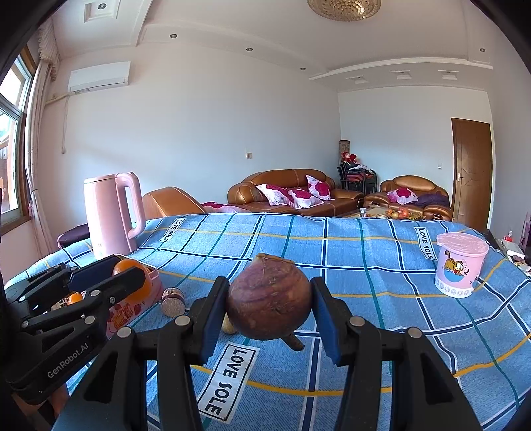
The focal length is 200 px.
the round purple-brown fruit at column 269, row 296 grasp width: 0.043 metres
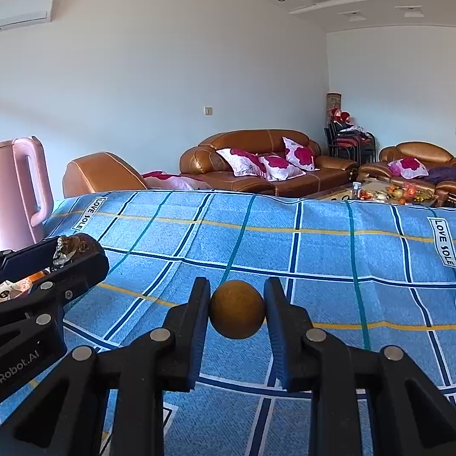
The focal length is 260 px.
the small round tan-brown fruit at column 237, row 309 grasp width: 0.026 metres
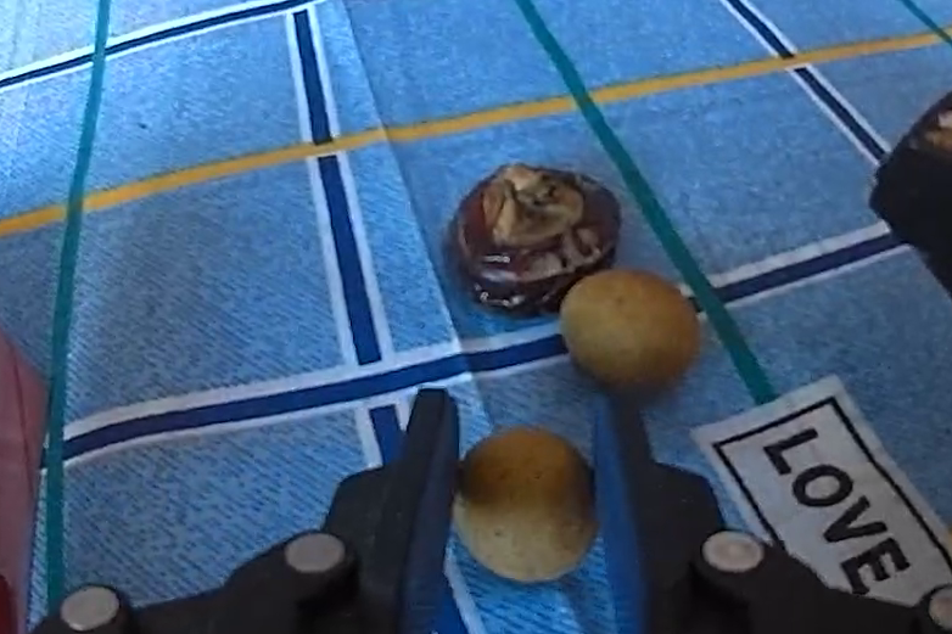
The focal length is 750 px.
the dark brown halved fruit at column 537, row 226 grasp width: 0.037 metres
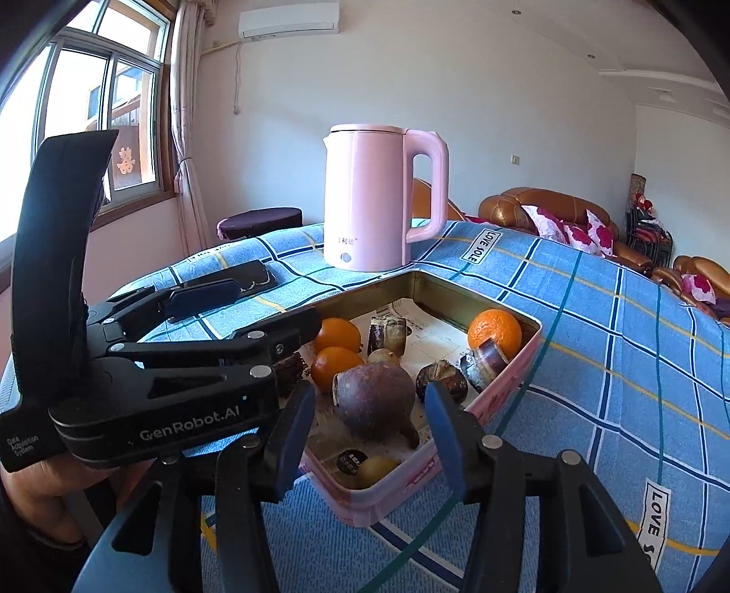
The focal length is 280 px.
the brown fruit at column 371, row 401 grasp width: 0.045 metres
